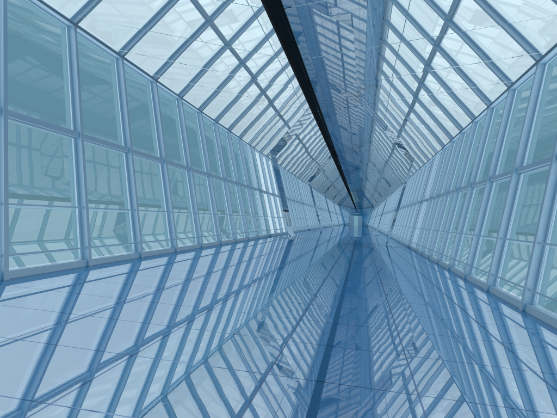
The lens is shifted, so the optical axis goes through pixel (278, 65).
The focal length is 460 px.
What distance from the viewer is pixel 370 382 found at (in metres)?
3.18

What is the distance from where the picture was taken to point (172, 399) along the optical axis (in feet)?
8.71

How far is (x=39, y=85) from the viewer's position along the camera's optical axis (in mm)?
43534

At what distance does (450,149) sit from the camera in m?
18.9

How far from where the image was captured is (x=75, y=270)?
7293 mm

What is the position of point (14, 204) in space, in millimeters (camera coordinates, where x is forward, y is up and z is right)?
(6563, -1979, -3756)

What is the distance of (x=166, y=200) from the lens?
12047mm

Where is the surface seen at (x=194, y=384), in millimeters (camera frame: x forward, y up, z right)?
(2911, -2016, -531)

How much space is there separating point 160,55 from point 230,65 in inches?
72.8

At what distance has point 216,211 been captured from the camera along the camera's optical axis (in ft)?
51.5

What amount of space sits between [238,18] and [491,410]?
4.98m

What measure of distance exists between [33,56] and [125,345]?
4756 cm

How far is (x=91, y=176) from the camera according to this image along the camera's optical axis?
119ft

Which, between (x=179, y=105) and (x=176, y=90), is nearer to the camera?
(x=176, y=90)

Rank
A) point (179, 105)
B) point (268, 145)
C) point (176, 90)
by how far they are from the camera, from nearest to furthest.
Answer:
point (176, 90)
point (179, 105)
point (268, 145)

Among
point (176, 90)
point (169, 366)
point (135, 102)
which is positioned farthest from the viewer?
point (135, 102)

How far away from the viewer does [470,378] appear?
343 cm

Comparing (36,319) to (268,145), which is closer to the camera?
(36,319)

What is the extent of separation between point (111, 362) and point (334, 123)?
33.1 ft

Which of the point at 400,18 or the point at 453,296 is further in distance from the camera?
the point at 453,296

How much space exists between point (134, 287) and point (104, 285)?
0.39 meters

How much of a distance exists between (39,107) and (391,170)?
32.4 meters

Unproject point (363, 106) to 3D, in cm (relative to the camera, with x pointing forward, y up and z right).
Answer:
(1143, -102, 211)
